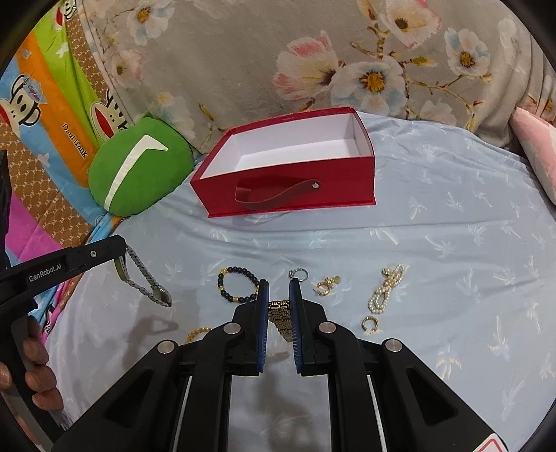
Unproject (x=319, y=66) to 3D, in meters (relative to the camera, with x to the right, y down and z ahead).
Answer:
(0.098, -0.411, 0.407)

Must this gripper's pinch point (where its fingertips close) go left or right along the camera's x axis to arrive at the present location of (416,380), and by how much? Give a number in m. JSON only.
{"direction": "right", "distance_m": 0.045}

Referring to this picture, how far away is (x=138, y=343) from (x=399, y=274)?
377 mm

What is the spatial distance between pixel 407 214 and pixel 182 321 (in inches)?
14.73

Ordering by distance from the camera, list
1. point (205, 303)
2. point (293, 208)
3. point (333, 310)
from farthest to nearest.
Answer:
point (293, 208) > point (205, 303) > point (333, 310)

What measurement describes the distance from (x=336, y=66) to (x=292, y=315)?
564 millimetres

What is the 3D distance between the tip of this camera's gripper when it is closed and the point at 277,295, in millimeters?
137

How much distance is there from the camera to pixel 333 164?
0.974 feet

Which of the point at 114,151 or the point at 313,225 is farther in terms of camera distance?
the point at 114,151

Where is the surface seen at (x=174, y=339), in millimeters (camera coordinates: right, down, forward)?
(-141, 143, 239)

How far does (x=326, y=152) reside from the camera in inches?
18.70

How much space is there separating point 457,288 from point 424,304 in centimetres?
5.6

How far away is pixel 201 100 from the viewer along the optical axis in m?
0.505

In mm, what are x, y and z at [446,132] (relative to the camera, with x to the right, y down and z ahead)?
(439, -266, 391)

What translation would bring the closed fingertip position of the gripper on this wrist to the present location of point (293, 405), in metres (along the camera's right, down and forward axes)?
(0.012, 0.130, 0.030)

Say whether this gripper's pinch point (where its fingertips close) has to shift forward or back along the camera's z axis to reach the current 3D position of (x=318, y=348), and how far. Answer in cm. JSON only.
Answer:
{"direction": "back", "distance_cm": 5.8}

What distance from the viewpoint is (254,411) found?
0.160 meters

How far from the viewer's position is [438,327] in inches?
6.73

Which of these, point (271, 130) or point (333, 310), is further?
point (271, 130)

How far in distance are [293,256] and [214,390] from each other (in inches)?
9.95

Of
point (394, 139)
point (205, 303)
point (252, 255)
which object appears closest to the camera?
point (205, 303)

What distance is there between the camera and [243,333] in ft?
0.252

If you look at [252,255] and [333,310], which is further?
[252,255]

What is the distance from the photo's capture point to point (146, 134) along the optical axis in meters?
0.532

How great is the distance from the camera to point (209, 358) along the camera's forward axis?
0.201ft

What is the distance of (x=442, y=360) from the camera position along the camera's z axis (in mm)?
143

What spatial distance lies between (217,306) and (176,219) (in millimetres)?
279
